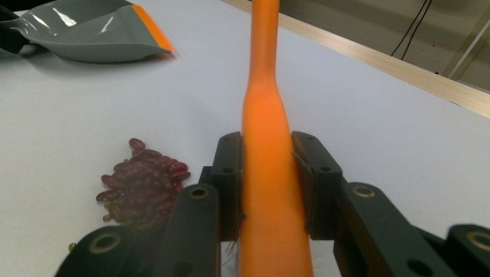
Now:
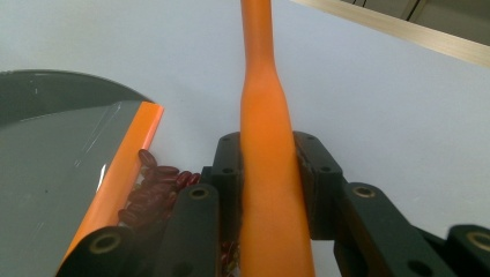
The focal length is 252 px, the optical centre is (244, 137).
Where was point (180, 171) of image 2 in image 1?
[162, 155]
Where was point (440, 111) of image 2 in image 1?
[421, 147]
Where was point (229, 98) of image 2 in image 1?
[223, 108]
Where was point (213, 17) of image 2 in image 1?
[233, 45]
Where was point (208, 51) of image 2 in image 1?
[219, 70]
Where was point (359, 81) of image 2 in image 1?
[348, 110]
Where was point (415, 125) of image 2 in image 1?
[390, 155]
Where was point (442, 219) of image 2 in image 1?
hidden
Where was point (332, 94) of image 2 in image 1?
[317, 117]
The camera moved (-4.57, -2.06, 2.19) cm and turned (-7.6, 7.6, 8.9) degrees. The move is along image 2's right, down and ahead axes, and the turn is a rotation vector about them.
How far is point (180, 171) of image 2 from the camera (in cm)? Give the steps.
Same point in image 1: (162, 155)
Lens distortion: small
Corrected for the turn = (162, 155) rotated by (7.6, -7.6, -8.9) degrees = (125, 137)
Disparity in x = 125 - 180 = -55 px
Pixels from centre = 125 - 244 = -119 px
Depth = (focal length · move right - pixels from centre · move ahead) / disparity = (252 · (-4.57) - (-119) · 2.19) / (-55) = (-1151.64 - (-260.61)) / (-55) = -891.03 / (-55) = 16.2 cm
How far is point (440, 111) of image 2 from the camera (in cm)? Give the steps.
Same point in image 1: (421, 147)
Lens distortion: small
Corrected for the turn = (421, 147) rotated by (7.6, -7.6, -8.9) degrees = (374, 91)
Disparity in x = 374 - 440 = -66 px
Pixels from centre = 374 - 244 = 130 px
Depth = (focal length · move right - pixels from centre · move ahead) / disparity = (252 · (-4.57) - 130 · 2.19) / (-66) = (-1151.64 - 284.7) / (-66) = -1436.34 / (-66) = 21.8 cm
